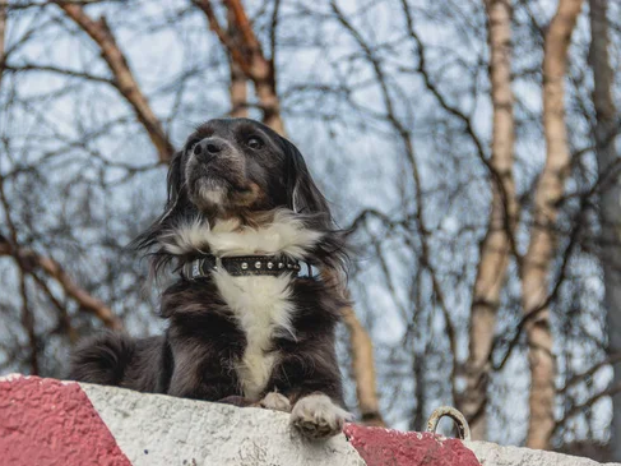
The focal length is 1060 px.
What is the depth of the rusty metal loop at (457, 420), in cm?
299.0
